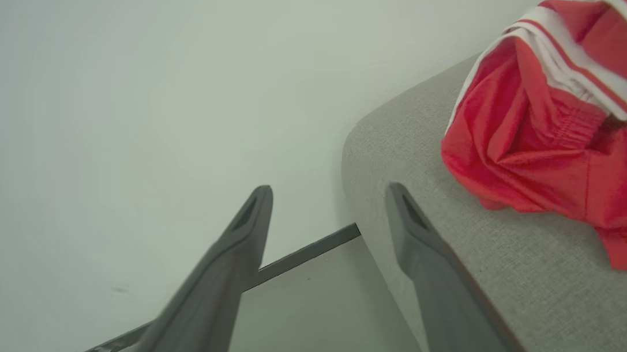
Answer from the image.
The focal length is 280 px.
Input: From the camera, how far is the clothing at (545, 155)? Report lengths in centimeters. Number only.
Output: 15.8
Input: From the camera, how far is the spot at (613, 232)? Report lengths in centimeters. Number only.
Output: 14.6
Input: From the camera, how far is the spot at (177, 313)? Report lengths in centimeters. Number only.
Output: 6.2
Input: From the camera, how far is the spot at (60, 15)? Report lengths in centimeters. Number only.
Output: 31.3
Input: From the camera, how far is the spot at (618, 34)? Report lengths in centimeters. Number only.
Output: 12.1
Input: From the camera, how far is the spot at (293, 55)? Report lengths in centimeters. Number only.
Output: 41.2
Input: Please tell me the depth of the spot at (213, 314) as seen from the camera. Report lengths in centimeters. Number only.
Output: 6.5
